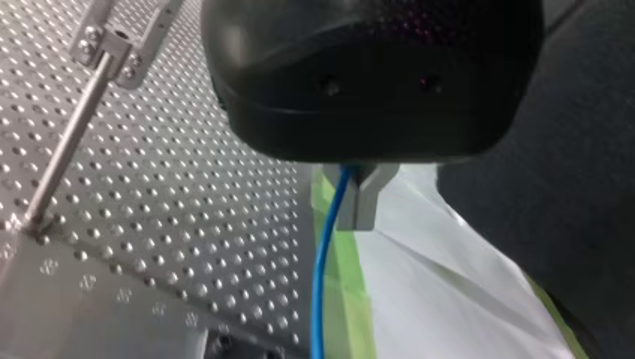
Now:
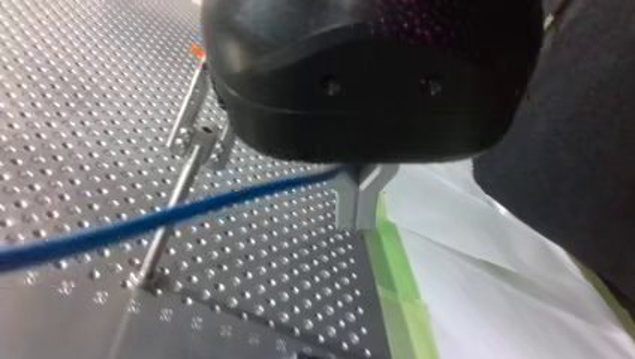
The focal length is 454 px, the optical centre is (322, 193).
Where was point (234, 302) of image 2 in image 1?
[142, 266]
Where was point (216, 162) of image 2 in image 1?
[128, 78]
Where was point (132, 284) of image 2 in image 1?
[12, 227]
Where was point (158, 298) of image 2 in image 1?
[43, 247]
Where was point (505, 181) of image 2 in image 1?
[467, 192]
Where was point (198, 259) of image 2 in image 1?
[106, 213]
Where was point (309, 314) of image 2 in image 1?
[233, 291]
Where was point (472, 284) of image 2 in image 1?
[422, 286]
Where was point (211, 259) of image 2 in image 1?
[124, 215]
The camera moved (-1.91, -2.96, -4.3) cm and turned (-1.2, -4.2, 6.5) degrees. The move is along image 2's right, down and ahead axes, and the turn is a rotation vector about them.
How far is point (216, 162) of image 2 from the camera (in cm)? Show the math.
Same point in image 1: (128, 78)
Lens distortion: small
Without the rotation = (128, 78) rotated by (1.2, 4.2, -6.5) degrees = (153, 92)
Disparity in y = 92 - 162 = -70 px
Pixels from centre = 92 - 193 = -101 px
Depth = (focal length · move down - pixels from centre · move ahead) / disparity = (454 · (-2.96) - (-101) · (-4.3)) / (-70) = (-1343.84 - 434.3) / (-70) = -1778.14 / (-70) = 25.4 cm
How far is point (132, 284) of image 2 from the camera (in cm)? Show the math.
Same point in image 1: (12, 227)
Lens distortion: small
Without the rotation = (12, 227) rotated by (1.2, 4.2, -6.5) degrees = (64, 248)
Disparity in x = 64 - 132 = -68 px
Pixels from centre = 64 - 322 = -258 px
Depth = (focal length · move right - pixels from centre · move ahead) / disparity = (454 · (-1.91) - (-258) · (-4.3)) / (-68) = (-867.14 - 1109.4) / (-68) = -1976.54 / (-68) = 29.1 cm
